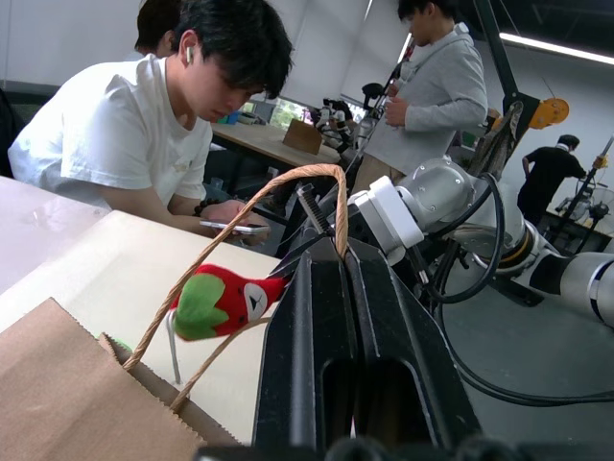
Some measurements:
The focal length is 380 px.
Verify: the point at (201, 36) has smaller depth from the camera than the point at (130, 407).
No
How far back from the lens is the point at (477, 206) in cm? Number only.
32.2
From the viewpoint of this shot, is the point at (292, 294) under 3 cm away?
No
